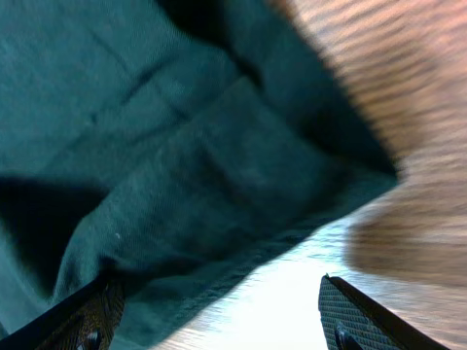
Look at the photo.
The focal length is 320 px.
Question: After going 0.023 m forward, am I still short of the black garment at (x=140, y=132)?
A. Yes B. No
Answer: A

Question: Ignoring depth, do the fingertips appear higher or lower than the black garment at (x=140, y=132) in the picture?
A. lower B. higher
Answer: A

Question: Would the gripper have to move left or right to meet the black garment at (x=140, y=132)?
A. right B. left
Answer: B

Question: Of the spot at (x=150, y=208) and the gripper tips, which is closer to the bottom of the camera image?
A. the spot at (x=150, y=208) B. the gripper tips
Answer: B

